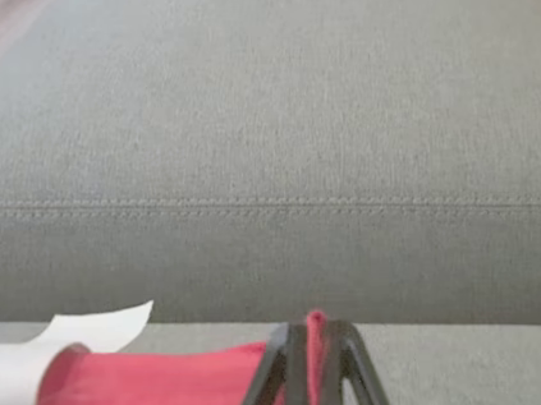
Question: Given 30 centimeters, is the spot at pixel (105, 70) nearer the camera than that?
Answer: No

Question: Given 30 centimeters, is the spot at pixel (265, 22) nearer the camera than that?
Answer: No

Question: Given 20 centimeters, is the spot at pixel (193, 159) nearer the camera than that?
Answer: No

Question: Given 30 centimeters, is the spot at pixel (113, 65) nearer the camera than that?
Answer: No

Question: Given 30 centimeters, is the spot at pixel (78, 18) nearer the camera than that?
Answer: No

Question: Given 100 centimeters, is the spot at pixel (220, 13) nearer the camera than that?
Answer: Yes

